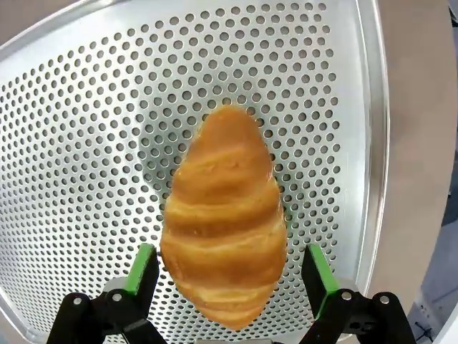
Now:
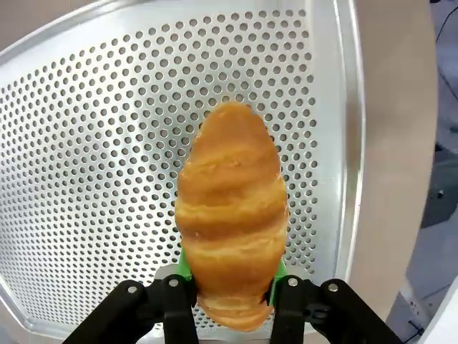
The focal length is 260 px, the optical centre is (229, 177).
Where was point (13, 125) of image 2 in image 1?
[8, 128]
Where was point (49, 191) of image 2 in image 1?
[47, 200]
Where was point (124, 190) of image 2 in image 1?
[128, 200]
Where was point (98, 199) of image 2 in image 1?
[100, 209]
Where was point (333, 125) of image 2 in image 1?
[357, 127]
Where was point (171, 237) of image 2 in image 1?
hidden
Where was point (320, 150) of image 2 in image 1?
[342, 154]
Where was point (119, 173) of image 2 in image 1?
[123, 181]
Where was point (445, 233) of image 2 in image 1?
[451, 236]
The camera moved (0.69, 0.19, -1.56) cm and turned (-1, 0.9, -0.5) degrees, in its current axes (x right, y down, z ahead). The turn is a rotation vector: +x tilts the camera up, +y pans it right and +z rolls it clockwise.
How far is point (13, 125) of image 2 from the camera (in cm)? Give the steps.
Match in image 1: (8, 128)
Lens distortion: too large to triangulate
Depth: about 14.6 cm
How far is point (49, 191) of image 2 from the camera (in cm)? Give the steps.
Match in image 1: (47, 200)
Lens distortion: too large to triangulate
Depth: about 16.9 cm
